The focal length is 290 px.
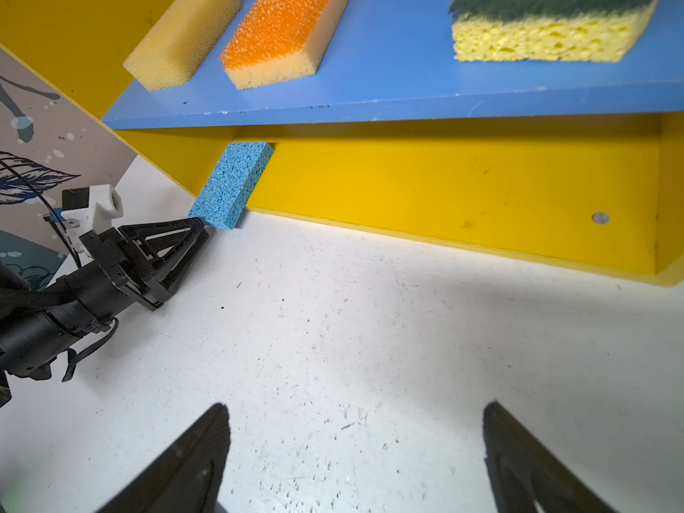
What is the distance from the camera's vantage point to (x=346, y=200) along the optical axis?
0.307 m

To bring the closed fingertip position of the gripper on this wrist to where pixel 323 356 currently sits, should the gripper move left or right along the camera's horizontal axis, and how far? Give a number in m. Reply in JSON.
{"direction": "left", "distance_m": 0.021}

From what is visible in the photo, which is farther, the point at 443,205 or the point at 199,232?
the point at 199,232

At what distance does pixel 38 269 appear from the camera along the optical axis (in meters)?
0.567

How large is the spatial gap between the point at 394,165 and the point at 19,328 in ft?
1.237

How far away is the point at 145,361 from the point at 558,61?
0.436 metres

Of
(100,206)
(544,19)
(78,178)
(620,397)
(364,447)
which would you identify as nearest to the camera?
(544,19)

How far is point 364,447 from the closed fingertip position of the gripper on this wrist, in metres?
0.144

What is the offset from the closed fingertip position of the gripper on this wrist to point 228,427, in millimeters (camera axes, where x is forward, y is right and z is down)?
(5, -44, 5)

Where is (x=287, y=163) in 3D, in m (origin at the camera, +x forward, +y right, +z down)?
(0.376, -0.070, -0.112)

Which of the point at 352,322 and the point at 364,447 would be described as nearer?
the point at 364,447

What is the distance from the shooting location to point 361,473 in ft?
0.681

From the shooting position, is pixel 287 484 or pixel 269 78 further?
pixel 287 484

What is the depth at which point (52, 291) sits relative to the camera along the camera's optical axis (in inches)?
11.58

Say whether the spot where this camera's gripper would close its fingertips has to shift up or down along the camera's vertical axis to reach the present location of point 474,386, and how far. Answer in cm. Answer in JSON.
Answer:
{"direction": "down", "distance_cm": 3.6}

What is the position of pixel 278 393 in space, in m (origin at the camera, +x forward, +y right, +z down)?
(0.260, -0.056, 0.114)

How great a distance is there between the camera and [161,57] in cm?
24.8

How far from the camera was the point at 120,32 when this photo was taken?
0.322 meters

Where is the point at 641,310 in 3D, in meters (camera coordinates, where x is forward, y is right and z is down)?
(0.178, 0.195, 0.033)

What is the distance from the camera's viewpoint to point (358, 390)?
232mm

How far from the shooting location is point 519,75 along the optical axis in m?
0.116

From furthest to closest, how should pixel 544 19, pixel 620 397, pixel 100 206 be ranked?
1. pixel 100 206
2. pixel 620 397
3. pixel 544 19

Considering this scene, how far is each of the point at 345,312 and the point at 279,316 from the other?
7.3 cm

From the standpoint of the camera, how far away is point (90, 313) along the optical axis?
0.985ft

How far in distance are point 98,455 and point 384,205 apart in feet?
1.261

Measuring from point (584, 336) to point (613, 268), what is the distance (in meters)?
0.047

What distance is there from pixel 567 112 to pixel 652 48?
0.030 meters
